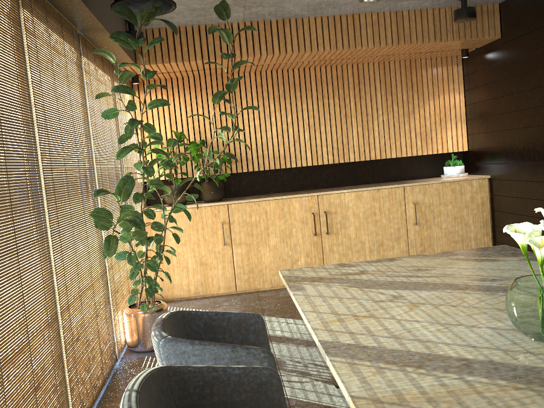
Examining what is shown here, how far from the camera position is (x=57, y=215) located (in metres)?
3.65

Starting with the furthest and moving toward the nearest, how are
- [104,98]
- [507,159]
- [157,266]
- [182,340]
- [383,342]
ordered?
[507,159] > [104,98] > [157,266] > [182,340] > [383,342]

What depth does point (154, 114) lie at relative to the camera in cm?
765

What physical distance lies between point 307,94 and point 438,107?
198 cm

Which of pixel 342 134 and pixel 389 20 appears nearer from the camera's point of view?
pixel 389 20

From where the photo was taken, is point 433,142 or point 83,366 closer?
point 83,366

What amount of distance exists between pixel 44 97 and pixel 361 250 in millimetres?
4929

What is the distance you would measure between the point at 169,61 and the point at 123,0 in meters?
2.58

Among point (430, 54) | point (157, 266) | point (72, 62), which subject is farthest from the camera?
point (430, 54)

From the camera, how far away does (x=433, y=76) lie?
7.99m

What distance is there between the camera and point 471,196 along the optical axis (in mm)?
7549

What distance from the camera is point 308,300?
312 cm

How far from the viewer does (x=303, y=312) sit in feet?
9.48

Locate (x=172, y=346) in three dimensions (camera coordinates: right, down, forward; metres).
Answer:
(-0.50, 0.71, 2.66)

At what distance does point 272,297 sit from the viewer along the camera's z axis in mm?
6945

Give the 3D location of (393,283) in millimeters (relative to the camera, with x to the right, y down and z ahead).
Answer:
(754, 497, 3331)

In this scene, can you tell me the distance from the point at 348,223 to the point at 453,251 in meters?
3.25

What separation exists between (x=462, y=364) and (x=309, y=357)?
2858 millimetres

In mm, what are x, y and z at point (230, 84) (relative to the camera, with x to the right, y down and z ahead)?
(-385, -1118, 5010)

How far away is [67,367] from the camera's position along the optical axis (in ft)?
11.7

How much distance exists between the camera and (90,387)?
13.3 ft

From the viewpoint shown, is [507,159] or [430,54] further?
[430,54]

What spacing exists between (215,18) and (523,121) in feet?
13.0
